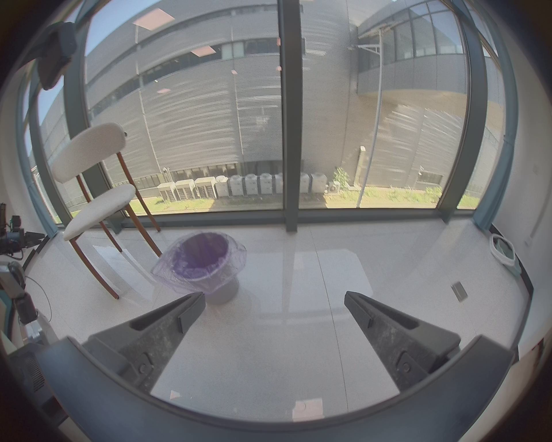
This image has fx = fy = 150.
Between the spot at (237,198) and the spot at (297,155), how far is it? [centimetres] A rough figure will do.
50 centimetres
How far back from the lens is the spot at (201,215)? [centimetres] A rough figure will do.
97 centimetres
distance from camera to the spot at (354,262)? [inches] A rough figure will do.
27 inches
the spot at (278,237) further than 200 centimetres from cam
no
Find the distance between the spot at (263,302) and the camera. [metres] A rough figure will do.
0.56 metres
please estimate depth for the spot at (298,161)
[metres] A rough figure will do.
0.64 metres
